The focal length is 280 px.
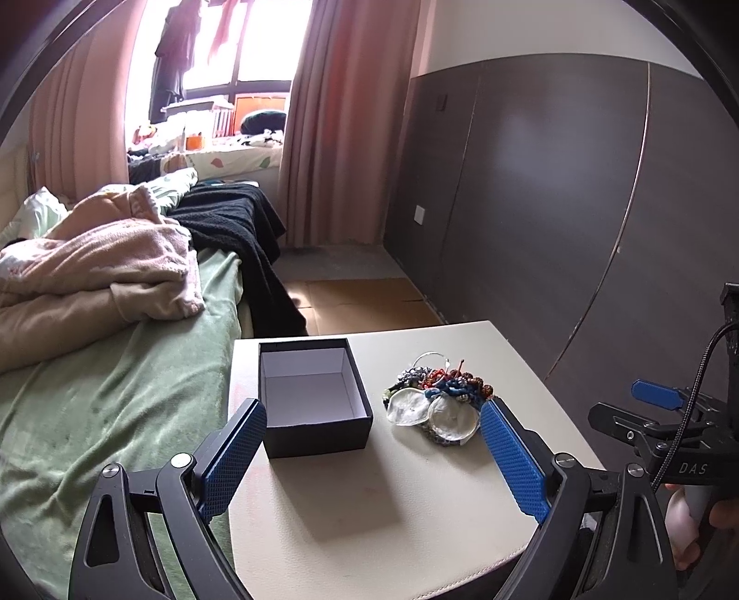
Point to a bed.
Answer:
[93, 416]

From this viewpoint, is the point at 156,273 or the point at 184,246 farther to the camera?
the point at 184,246

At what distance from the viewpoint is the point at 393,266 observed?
1.636 metres

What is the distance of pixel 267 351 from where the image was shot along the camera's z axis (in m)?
0.300

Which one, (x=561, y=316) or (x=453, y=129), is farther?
(x=453, y=129)

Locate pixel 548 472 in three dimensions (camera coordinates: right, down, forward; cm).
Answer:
(5.3, 4.5, 6.4)

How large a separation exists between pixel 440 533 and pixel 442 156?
1.327m

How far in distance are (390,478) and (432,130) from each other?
56.05 inches

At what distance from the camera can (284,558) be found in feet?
0.539

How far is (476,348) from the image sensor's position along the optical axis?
1.407ft

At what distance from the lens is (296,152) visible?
1.252 m

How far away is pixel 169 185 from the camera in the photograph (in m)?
0.842

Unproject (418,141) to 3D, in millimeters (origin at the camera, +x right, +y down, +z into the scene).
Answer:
(245, -944, 1270)

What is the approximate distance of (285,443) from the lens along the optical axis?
0.231 meters

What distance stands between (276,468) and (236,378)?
13.0 cm

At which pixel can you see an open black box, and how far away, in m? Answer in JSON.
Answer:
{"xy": [317, 397], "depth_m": 0.315}

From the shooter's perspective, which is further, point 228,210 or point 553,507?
point 228,210

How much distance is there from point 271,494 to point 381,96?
169.1 centimetres

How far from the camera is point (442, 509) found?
22.2cm
